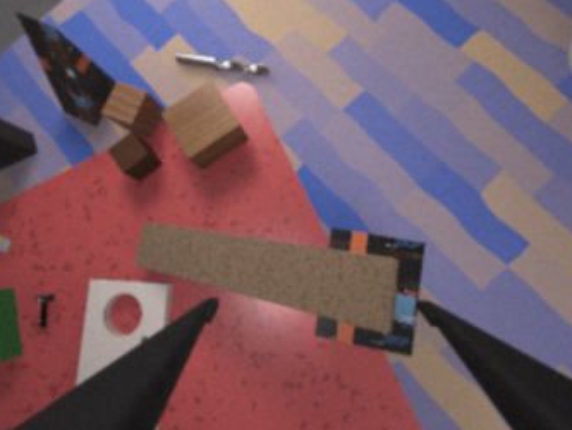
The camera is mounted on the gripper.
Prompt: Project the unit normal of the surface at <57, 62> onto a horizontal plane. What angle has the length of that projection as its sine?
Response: Approximately 58 deg.

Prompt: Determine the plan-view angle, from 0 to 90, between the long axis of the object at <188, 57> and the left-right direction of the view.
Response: Approximately 13 deg.

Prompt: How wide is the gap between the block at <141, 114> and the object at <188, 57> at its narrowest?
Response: Approximately 4.9 centimetres.

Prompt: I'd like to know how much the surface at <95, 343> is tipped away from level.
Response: Approximately 0 deg.

